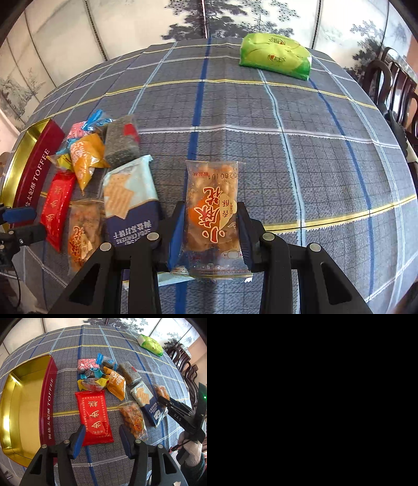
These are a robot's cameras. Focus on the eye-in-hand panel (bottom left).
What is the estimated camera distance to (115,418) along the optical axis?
16.1cm

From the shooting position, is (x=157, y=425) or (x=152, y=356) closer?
(x=157, y=425)

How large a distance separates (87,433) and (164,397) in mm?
221

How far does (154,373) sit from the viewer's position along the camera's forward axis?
0.747 ft

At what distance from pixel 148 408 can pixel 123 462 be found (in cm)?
13.7

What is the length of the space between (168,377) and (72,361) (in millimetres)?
393

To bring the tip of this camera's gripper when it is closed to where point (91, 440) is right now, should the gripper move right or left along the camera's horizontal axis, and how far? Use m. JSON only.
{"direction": "left", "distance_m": 0.021}

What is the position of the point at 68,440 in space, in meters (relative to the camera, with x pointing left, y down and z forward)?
(0.036, 0.037, 0.073)

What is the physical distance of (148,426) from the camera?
17.1 cm

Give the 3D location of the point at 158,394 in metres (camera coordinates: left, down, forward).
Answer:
(-0.166, -0.035, 0.197)

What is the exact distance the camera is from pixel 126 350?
232 millimetres

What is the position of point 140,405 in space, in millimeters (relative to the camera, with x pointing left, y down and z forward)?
(-86, -2, 169)

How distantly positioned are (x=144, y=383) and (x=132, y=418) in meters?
0.126

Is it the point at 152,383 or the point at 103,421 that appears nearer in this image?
the point at 103,421

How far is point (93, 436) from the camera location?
0.130 m

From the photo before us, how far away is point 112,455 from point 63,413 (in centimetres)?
13.0

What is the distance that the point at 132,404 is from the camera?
0.161m

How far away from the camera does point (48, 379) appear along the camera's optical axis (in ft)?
0.398

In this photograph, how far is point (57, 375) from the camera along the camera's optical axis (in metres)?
0.165

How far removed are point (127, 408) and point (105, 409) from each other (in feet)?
0.142

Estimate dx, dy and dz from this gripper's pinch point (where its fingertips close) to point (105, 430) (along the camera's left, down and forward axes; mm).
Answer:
(-4, 9, 8)

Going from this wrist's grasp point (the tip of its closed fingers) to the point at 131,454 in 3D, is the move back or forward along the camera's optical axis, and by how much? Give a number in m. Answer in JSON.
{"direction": "back", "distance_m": 0.069}

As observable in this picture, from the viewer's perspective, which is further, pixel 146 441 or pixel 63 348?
pixel 63 348

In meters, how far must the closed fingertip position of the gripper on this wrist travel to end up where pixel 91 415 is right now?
0.030

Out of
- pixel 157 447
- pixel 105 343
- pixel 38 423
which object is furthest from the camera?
pixel 105 343

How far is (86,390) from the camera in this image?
155 millimetres

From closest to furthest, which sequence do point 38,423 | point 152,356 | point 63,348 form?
1. point 38,423
2. point 63,348
3. point 152,356
